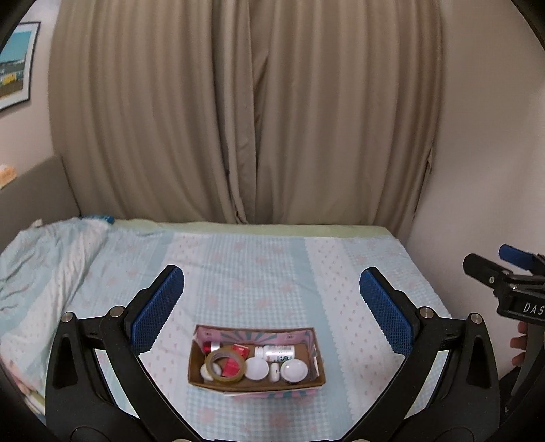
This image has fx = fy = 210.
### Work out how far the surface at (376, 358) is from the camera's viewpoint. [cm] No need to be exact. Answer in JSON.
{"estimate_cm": 46}

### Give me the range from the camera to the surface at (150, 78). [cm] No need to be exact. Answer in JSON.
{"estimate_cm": 67}

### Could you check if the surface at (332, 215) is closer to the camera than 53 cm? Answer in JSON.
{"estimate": false}

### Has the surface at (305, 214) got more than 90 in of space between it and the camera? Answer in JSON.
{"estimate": false}

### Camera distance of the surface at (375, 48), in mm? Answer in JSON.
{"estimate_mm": 632}

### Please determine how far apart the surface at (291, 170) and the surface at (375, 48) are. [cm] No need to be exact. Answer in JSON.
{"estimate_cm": 71}

